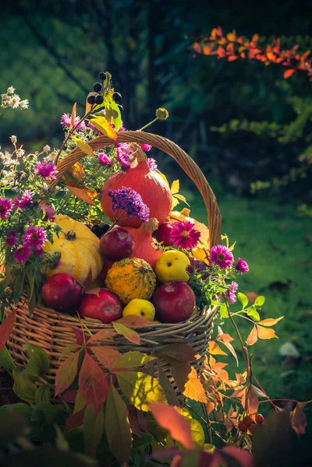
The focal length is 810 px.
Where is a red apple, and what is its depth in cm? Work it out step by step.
Position in the image: (173, 302)
Edge pixels: (155, 315), (191, 289)
Size in the image = √((191 − 155)² + (315 − 289)²) = 44 px
Physical size ≈ 7.9 cm
Depth = focal length × physical size / size in the image = 810 × 7.9 / 44 = 145.4 cm
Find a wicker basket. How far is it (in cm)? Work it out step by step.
Position in the image: (153, 335)
Edge pixels: (52, 381), (195, 164)
Size in the image = √((195 − 52)² + (381 − 164)²) = 260 px
Physical size ≈ 45.4 cm
Depth = focal length × physical size / size in the image = 810 × 45.4 / 260 = 141.4 cm
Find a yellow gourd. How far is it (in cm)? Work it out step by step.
Position in the image: (75, 250)
Edge pixels: (58, 214), (92, 279)
Size in the image = √((92 − 58)² + (279 − 214)²) = 73 px
Physical size ≈ 13.7 cm
Depth = focal length × physical size / size in the image = 810 × 13.7 / 73 = 152.0 cm
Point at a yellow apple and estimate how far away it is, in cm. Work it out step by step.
Position in the image: (172, 266)
Edge pixels: (156, 275), (188, 258)
Size in the image = √((188 − 156)² + (275 − 258)²) = 36 px
Physical size ≈ 6.7 cm
Depth = focal length × physical size / size in the image = 810 × 6.7 / 36 = 150.8 cm
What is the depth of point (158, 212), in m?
1.627
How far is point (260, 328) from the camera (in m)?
1.513
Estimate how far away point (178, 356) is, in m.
1.352
